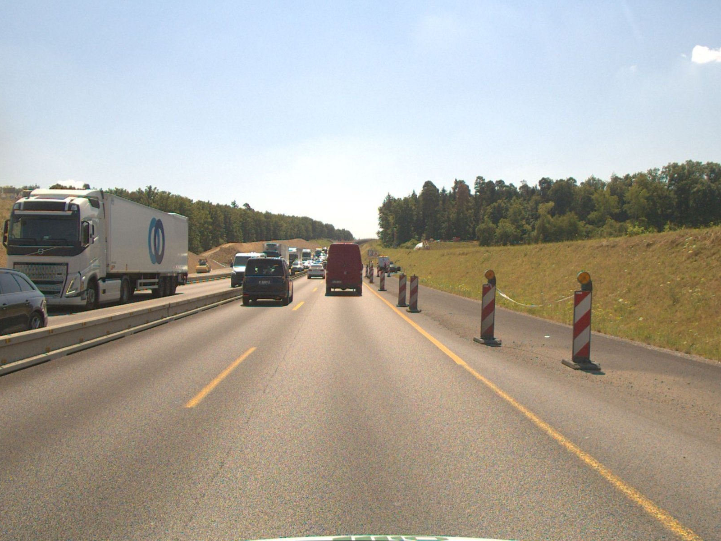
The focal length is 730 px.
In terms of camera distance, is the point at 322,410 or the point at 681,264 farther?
the point at 681,264

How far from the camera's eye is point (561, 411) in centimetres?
793

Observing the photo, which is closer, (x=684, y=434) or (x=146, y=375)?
(x=684, y=434)

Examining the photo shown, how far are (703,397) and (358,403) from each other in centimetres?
431

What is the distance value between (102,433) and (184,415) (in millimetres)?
1105

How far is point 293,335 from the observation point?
1654 centimetres

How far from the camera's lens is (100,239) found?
25.4 metres

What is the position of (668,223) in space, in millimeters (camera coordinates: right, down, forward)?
(14248, -2052, 33861)

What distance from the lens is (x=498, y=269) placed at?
53602 mm

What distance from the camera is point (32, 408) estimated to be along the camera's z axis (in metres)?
7.88

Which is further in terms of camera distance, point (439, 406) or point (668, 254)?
point (668, 254)

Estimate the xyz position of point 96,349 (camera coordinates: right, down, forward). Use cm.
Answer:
(-491, 139, 1345)

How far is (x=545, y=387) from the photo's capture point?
381 inches

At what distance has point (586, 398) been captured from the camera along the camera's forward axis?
8.89 meters

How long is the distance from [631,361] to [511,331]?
230 inches

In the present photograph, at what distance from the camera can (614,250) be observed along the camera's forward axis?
3513 cm

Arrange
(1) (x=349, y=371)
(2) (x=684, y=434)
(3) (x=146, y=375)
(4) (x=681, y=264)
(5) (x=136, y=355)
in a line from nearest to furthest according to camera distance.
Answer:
(2) (x=684, y=434) < (3) (x=146, y=375) < (1) (x=349, y=371) < (5) (x=136, y=355) < (4) (x=681, y=264)

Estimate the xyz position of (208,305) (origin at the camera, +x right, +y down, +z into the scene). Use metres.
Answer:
(-5.27, 1.18, 25.20)

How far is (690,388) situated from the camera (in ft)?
32.0

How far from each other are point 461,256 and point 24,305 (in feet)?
225

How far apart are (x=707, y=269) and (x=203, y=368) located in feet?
62.5

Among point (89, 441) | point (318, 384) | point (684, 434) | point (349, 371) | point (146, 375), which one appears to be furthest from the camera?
point (349, 371)

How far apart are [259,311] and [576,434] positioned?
18.9 m
